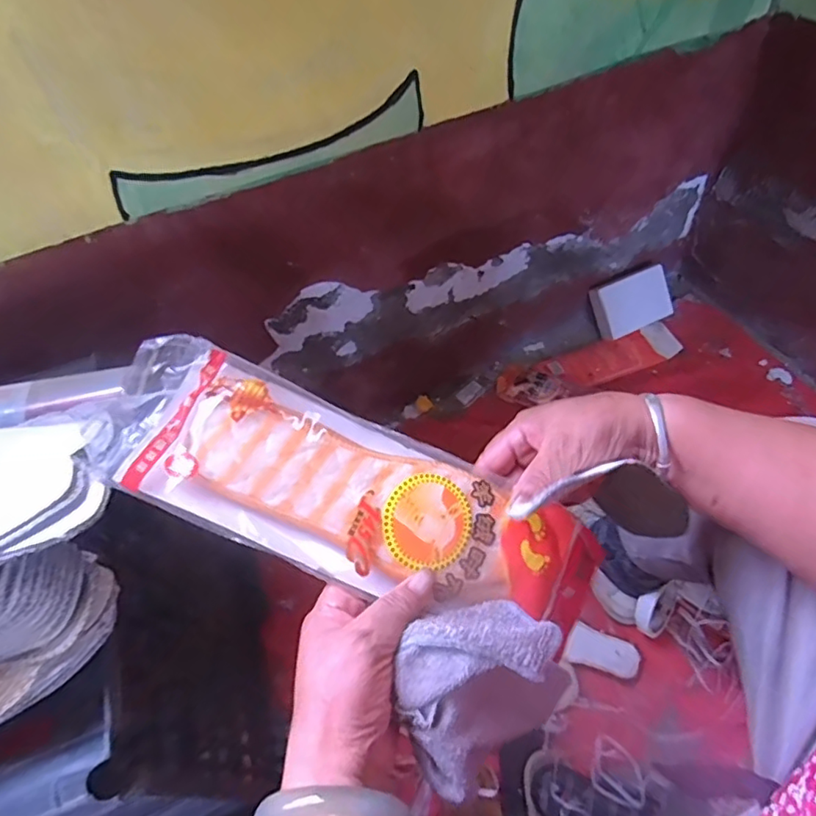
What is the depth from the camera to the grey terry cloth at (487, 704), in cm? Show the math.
Opposite edges: (461, 606), (461, 803)
Actual span across the line of sight ≈ 10.9 cm
Apparent span = 803 - 606 = 197 px
Focal length ≈ 560 px
Depth = focal length · actual span / apparent span = 560 · 10.9 / 197 = 31.0 cm
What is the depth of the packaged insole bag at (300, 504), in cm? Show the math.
Opposite edges: (73, 410), (568, 634)
Actual span across the line of sight ≈ 34.4 cm
Apparent span = √((568 - 73)² + (634 - 410)²) = 543 px
Depth = focal length · actual span / apparent span = 560 · 34.4 / 543 = 35.5 cm
